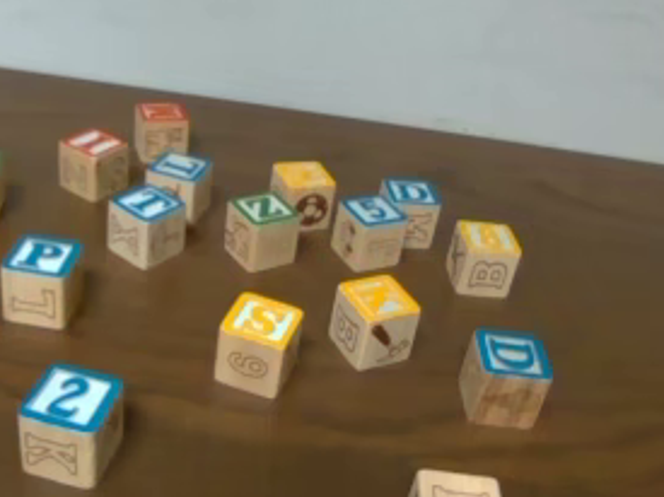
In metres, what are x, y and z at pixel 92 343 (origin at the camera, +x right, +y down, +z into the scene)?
(-0.110, 0.044, 0.355)

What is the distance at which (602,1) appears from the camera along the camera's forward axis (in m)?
0.577

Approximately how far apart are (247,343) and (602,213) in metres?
0.324

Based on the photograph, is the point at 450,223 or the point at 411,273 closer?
the point at 411,273

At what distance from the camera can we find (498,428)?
0.356 meters

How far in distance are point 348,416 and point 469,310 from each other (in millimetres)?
115

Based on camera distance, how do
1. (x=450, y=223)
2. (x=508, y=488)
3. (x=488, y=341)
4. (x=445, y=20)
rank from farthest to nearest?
(x=445, y=20) > (x=450, y=223) > (x=488, y=341) > (x=508, y=488)

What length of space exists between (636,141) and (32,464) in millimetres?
526

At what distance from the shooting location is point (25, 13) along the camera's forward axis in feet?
1.900

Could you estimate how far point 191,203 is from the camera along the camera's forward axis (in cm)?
43.9

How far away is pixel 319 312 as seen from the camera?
403mm

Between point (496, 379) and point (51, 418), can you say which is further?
point (496, 379)

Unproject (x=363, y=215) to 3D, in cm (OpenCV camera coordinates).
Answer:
(1.7, -1.8, 43.3)

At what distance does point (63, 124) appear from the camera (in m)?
0.533

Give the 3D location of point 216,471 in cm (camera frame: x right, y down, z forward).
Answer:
(-4.6, 8.7, 30.6)

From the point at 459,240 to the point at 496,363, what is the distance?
0.112 meters

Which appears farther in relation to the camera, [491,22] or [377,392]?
[491,22]

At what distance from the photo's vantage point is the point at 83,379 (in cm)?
29.2

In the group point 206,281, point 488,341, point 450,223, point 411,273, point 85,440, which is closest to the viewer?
point 85,440

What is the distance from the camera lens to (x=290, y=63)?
60.2 cm

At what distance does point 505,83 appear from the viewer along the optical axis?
61.1cm

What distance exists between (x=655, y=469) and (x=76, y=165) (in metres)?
0.338

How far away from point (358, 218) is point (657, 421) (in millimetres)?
178
